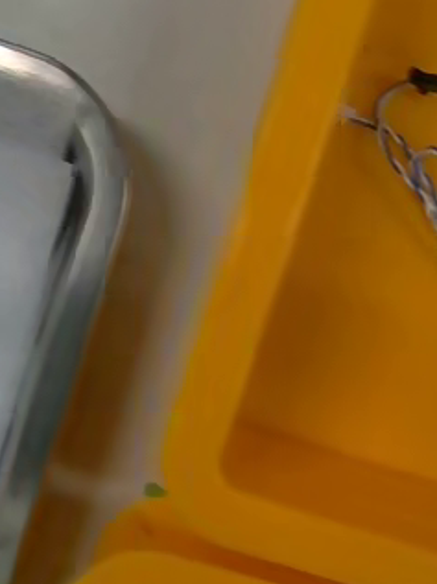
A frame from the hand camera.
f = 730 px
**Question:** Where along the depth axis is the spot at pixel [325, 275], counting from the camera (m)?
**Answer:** 0.243 meters

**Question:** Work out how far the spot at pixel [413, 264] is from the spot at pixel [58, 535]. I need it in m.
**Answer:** 0.153 meters

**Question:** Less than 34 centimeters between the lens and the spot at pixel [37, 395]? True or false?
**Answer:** true

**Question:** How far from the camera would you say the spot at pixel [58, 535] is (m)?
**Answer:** 0.247 meters

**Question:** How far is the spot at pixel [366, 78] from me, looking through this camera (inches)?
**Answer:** 9.4 inches

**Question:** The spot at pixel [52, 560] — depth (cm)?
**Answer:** 24.8 centimeters

